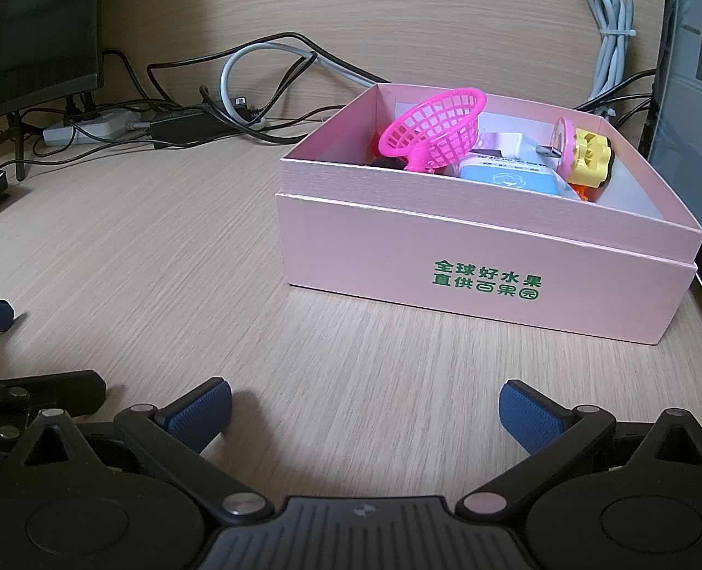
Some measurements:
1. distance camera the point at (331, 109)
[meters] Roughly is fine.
0.43 m
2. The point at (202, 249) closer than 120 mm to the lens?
no
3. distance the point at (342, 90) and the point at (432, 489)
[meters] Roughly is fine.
0.41 m
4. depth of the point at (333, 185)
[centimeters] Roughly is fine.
17 cm
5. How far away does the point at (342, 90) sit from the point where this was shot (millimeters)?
418 mm
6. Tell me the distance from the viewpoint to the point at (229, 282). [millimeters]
217 mm
